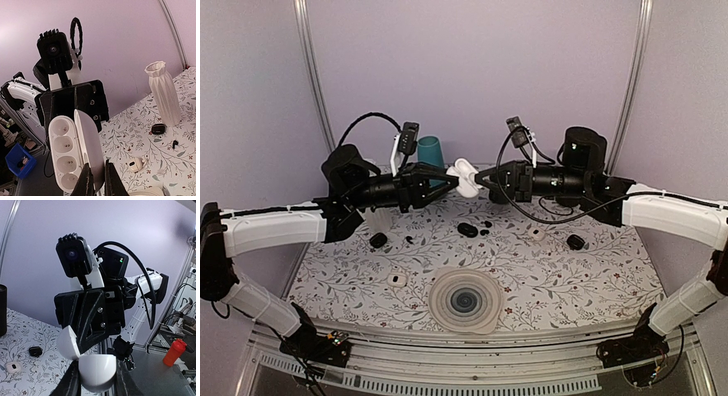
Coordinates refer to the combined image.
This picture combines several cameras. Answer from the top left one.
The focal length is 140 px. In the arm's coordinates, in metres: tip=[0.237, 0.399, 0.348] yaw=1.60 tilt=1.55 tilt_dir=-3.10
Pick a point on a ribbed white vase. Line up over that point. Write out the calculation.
Ribbed white vase: at (164, 92)
Going straight down, the gripper lands at: (99, 168)
Error right in the picture ≈ 0.141 m
Error up in the picture ≈ 0.299 m
Picture right, in the arm's axes = (cos(yaw), sin(yaw)) = (cos(1.60), sin(1.60)) = (-0.029, 1.000)
Picture up, in the arm's axes = (-sin(yaw), cos(yaw)) = (-1.000, -0.029)
Move = error right × picture right + error up × picture up = 0.141 × (-0.029, 1.000) + 0.299 × (-1.000, -0.029) = (-0.303, 0.132) m
Goal = tip + move = (0.237, 0.399) + (-0.303, 0.132) = (-0.066, 0.531) m
Distance to move = √((-0.303)² + 0.132²) = 0.331 m
Lined up before moving (within 0.02 m)? 0.331 ≥ 0.02, so no
